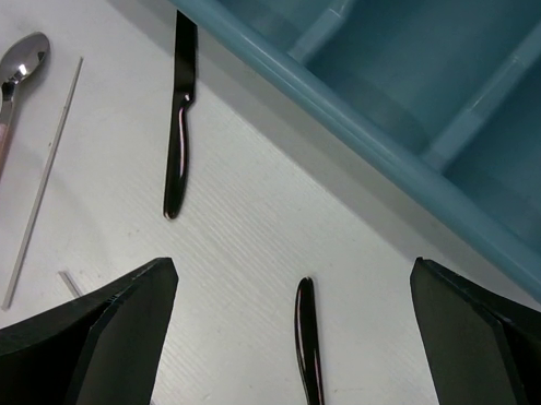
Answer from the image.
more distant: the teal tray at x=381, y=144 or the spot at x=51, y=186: spot at x=51, y=186
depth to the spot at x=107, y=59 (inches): 16
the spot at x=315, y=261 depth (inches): 13
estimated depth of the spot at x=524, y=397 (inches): 3
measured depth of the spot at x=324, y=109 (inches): 10
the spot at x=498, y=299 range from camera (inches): 4
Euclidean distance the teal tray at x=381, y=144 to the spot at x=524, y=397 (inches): 7
